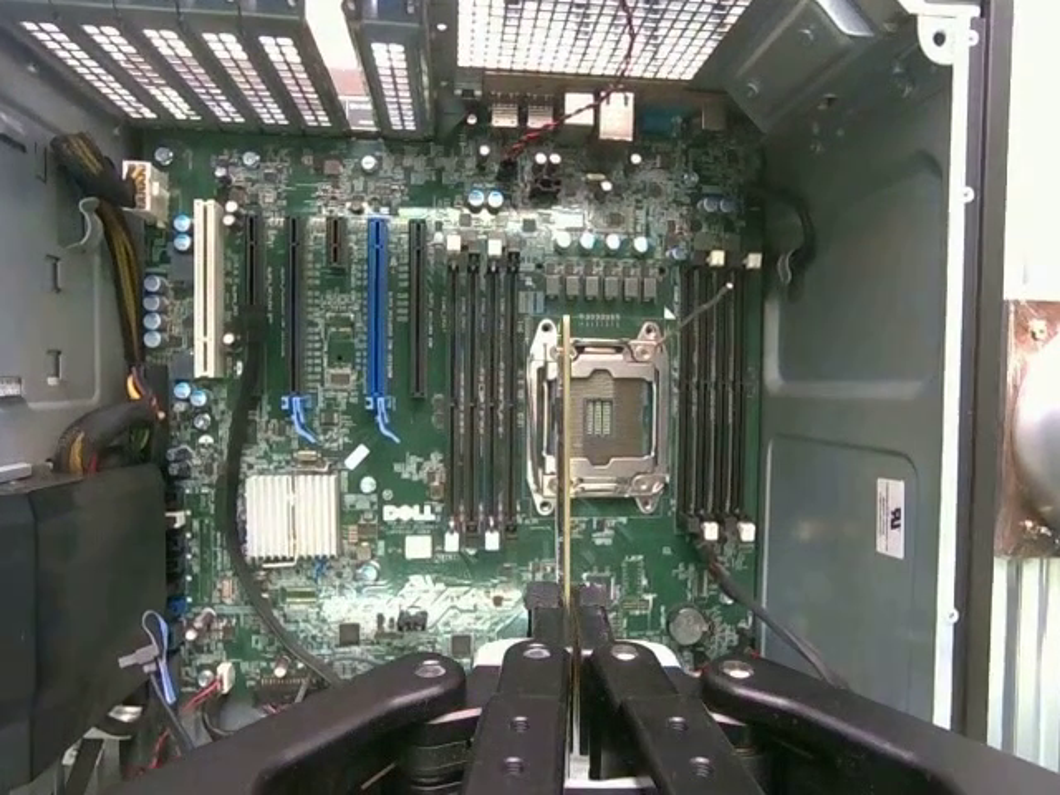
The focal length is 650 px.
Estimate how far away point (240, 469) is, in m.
0.332
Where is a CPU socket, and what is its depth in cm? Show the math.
Location: (616, 423)
Edges: (598, 340), (598, 497)
Apparent size = 497 - 340 = 157 px
True size ≈ 8.4 cm
Distance = focal length · true size / apparent size = 650 · 8.4 / 157 = 34.8 cm
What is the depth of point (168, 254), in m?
0.324
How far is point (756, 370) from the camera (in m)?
0.359
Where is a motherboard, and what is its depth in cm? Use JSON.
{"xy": [421, 272], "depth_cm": 33.6}
